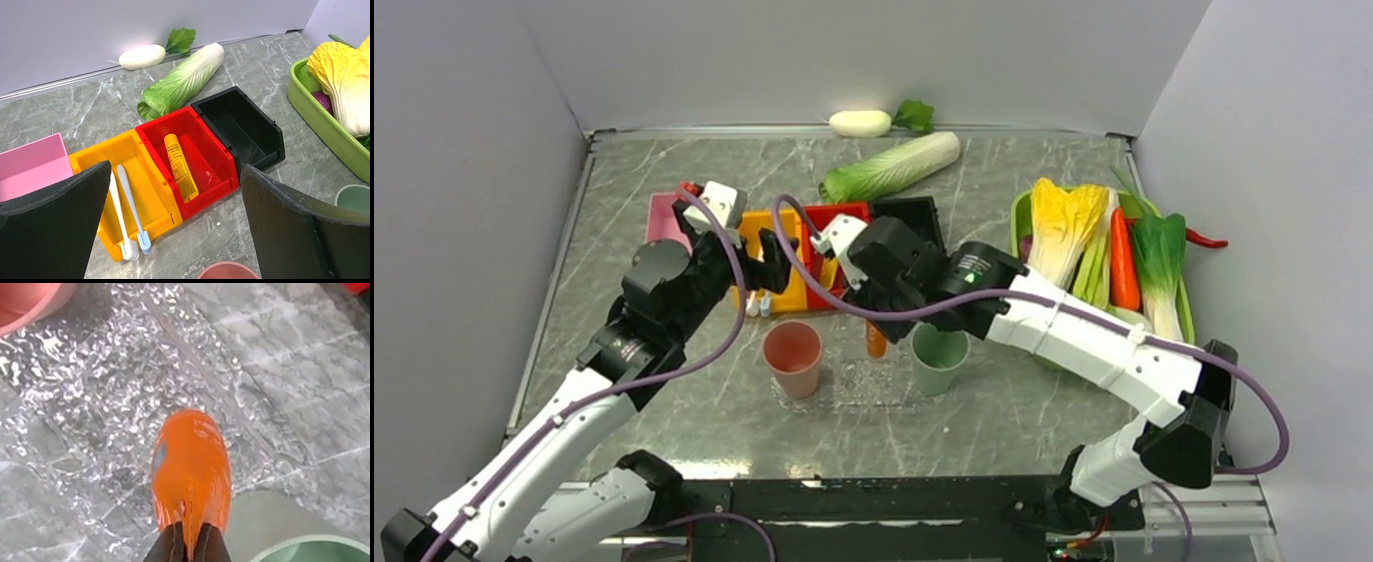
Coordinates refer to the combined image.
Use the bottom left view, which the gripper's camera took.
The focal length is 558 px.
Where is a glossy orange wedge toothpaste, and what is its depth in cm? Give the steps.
Location: (189, 473)
Edge pixels: (151, 483), (232, 483)
Size in pixels = 232 - 151 = 81 px
Actual size ~ 2.6 cm
Distance = focal length * actual size / size in pixels = 558 * 2.6 / 81 = 17.9 cm
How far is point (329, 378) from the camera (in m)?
0.355
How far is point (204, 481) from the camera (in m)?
0.167
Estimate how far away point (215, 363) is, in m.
0.345
